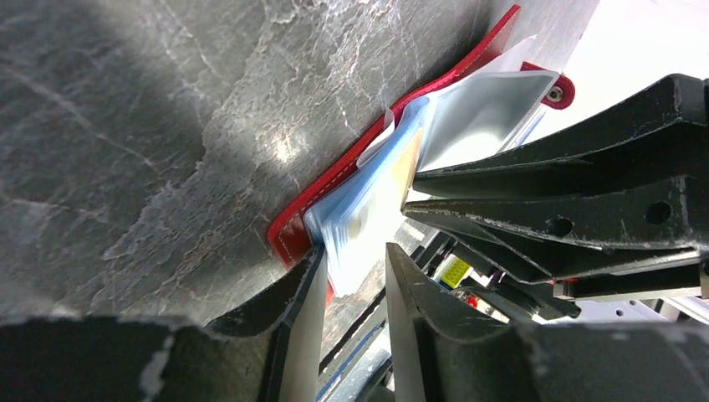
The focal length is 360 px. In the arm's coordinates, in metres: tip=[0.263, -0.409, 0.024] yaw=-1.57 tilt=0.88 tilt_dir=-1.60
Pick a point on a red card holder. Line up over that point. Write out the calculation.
Red card holder: pixel (287, 234)
Where the gripper would land: (351, 244)
Error right in the picture ≈ -0.022 m
Error up in the picture ≈ 0.022 m
Picture right, in the arm's axes = (cos(yaw), sin(yaw)) = (cos(-1.57), sin(-1.57)) = (0.001, -1.000)
Picture up, in the arm's axes = (-sin(yaw), cos(yaw)) = (1.000, 0.001)
Move = error right × picture right + error up × picture up = -0.022 × (0.001, -1.000) + 0.022 × (1.000, 0.001) = (0.022, 0.022) m
Target = tip + move = (0.263, -0.409) + (0.022, 0.022) = (0.285, -0.387) m
Length of the move = √(0.022² + 0.022²) = 0.031 m
Lined up to begin with (within 0.02 m)? 0.031 ≥ 0.02, so no
